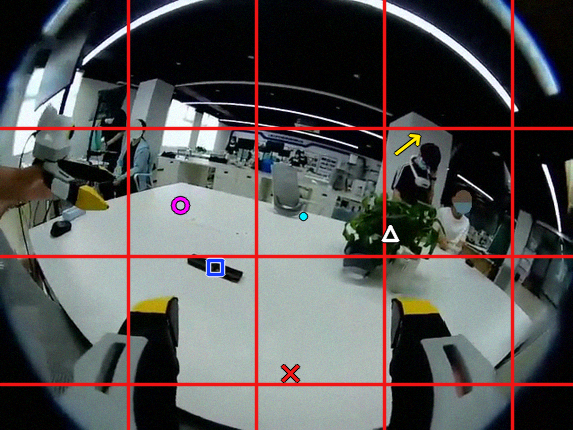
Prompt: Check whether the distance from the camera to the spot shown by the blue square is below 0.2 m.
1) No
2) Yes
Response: 1)

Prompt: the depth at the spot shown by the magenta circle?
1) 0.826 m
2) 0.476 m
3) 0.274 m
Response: 1)

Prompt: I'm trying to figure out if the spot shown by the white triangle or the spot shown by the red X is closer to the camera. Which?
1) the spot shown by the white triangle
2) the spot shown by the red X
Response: 2)

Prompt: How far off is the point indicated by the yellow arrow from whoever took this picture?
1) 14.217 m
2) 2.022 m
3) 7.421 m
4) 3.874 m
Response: 2)

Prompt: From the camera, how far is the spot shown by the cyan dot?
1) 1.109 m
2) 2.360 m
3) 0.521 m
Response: 1)

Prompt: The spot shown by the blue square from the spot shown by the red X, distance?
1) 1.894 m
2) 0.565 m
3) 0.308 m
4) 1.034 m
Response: 3)

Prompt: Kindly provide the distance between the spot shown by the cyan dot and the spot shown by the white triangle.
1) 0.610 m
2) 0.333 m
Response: 1)

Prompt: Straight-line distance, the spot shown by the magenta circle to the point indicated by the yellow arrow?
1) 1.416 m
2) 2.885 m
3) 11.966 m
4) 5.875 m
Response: 2)

